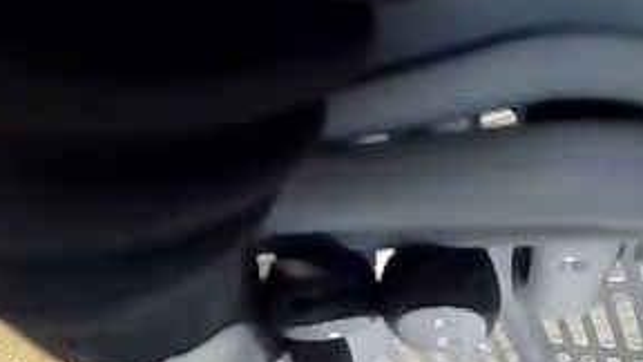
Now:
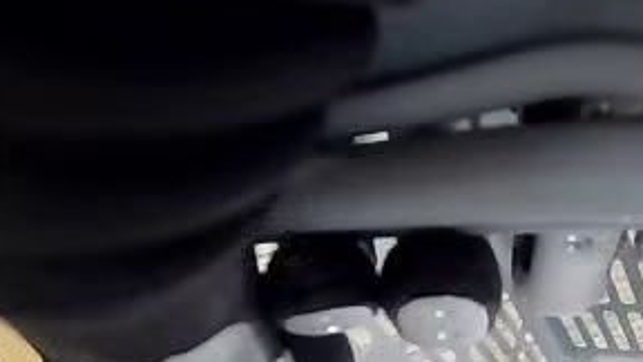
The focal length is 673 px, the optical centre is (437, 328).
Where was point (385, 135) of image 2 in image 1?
moved
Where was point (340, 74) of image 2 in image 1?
on the gripper
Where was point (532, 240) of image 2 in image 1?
on the gripper
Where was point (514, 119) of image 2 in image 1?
moved
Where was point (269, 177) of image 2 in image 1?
on the gripper
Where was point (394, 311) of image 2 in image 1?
on the gripper
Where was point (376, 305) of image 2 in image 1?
on the gripper
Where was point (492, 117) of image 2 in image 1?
moved
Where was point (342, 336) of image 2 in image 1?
on the gripper
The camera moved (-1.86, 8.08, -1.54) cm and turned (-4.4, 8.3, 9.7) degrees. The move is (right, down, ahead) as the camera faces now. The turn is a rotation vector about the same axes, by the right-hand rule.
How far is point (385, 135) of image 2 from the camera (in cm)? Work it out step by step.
Same point in image 1: it moved, so can't triangulate
Estimated depth ≈ 7.5 cm
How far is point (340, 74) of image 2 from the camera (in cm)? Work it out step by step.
Same point in image 1: it moves with the camera, so can't triangulate
Estimated depth ≈ 6.2 cm
